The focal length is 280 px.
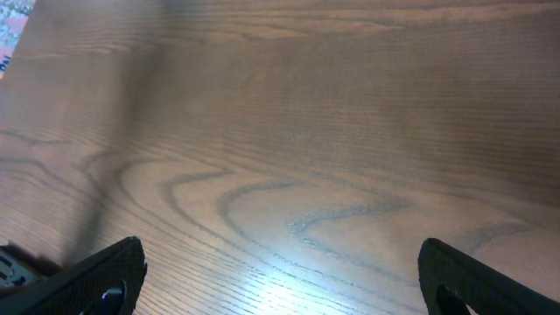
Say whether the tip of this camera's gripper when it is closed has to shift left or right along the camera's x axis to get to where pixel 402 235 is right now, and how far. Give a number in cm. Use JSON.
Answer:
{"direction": "right", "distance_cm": 10.8}

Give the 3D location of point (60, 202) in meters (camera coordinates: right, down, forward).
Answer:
(-0.366, 0.078, 0.474)

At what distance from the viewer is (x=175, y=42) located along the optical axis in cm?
44.8

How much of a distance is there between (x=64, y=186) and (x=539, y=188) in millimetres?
625

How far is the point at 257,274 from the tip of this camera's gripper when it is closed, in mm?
216

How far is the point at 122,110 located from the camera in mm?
464

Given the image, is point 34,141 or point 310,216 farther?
point 34,141

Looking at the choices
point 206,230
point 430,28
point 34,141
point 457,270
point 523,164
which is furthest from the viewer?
point 34,141

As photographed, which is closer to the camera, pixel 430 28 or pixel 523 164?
pixel 523 164

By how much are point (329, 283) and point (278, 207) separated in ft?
0.29

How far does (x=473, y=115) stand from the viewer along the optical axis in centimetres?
24.3

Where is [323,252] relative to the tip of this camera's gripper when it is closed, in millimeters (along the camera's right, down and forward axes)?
(44, 56, 174)

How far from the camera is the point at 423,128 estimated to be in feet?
0.85

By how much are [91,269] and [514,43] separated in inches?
13.03

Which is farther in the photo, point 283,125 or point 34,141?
point 34,141

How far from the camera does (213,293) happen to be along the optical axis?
0.31m

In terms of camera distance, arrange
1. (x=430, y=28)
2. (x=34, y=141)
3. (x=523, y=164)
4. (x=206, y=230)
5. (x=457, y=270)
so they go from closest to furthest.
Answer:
1. (x=457, y=270)
2. (x=523, y=164)
3. (x=430, y=28)
4. (x=206, y=230)
5. (x=34, y=141)

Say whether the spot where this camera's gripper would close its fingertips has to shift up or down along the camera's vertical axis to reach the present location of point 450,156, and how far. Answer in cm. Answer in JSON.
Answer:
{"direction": "up", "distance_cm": 3.5}

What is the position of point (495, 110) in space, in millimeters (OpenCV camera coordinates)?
(184, -38, 237)

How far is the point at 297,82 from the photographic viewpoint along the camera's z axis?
12.99 inches

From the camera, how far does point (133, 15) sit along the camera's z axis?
0.53m

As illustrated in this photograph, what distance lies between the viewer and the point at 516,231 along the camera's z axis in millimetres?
211

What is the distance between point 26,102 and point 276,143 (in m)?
0.65

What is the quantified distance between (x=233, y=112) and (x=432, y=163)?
23.1cm

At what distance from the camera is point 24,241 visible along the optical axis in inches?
19.35

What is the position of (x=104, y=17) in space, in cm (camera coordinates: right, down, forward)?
(-35.3, -28.5, 57.4)

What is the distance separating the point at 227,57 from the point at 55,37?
0.54 m
